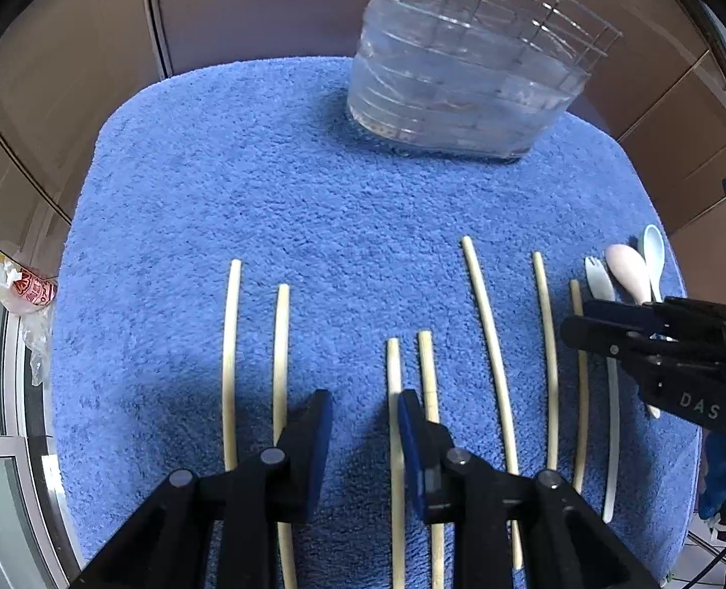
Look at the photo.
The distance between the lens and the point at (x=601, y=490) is 12.6 cm.
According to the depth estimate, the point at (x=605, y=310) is 14.1 cm from the camera.
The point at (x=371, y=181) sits 16.5 cm from the camera.
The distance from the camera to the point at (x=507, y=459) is 12.5 cm.
